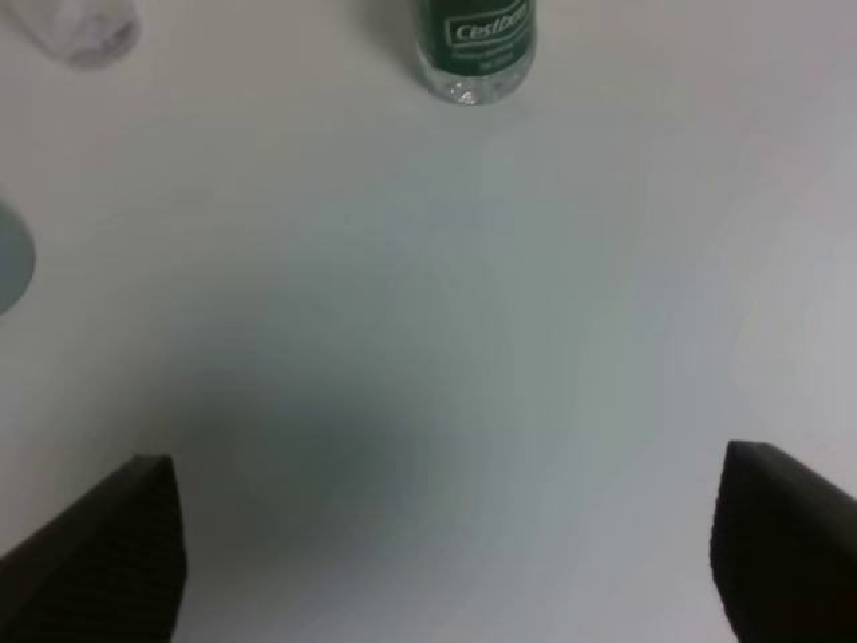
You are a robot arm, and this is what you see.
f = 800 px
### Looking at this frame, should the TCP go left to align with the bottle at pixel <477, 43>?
no

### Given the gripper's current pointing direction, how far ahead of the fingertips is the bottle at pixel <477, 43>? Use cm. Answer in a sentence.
The approach-axis offset between the TCP and the bottle at pixel <477, 43> is 29.6 centimeters.

